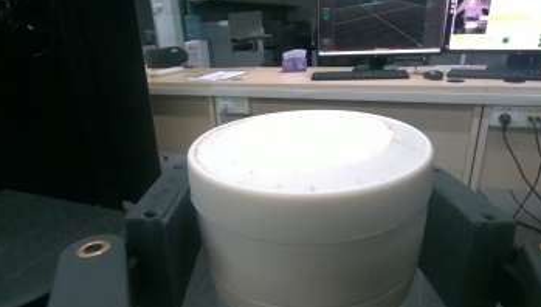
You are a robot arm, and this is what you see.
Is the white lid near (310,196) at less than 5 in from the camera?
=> Yes
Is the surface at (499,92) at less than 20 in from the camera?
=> No
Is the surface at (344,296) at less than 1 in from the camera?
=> No
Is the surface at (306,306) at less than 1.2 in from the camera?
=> No
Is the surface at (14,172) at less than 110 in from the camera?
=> Yes
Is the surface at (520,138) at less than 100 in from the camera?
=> Yes
